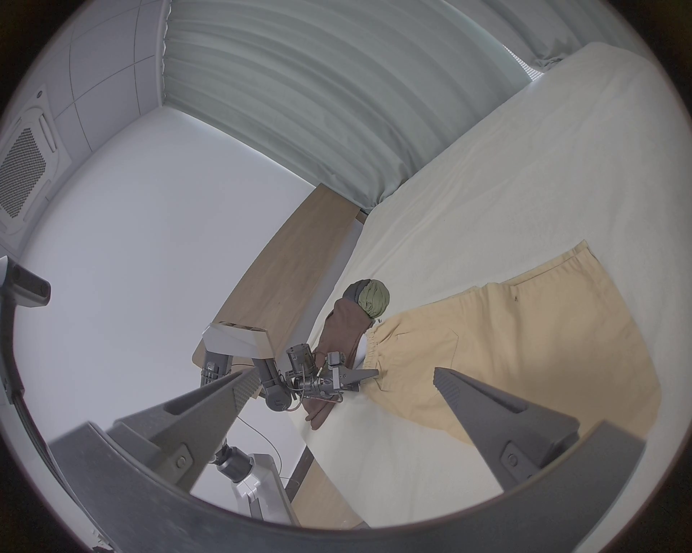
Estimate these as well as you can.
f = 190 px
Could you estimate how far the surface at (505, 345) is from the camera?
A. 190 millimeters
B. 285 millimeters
A

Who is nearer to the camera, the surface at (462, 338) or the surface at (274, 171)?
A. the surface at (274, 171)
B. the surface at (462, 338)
B

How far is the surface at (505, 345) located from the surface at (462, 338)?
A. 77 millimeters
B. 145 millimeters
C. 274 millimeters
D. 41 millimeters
A

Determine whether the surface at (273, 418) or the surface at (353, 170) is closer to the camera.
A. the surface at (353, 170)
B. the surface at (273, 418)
B

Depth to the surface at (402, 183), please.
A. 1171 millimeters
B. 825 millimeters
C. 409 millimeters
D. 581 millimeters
A

